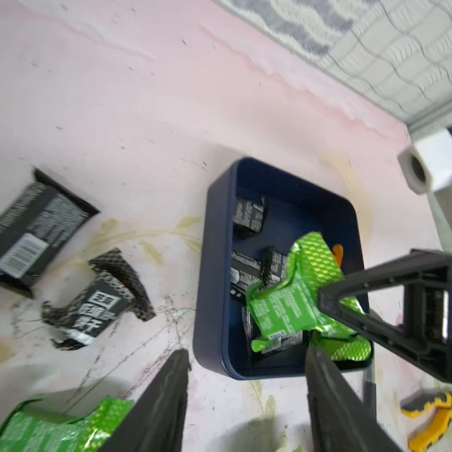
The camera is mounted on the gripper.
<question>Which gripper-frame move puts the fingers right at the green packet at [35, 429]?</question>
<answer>left: 4.9 inches, down: 3.3 inches, forward: 0.8 inches</answer>
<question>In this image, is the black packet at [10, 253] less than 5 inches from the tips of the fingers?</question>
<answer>nope</answer>
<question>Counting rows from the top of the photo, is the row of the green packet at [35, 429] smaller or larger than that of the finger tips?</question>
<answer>larger</answer>
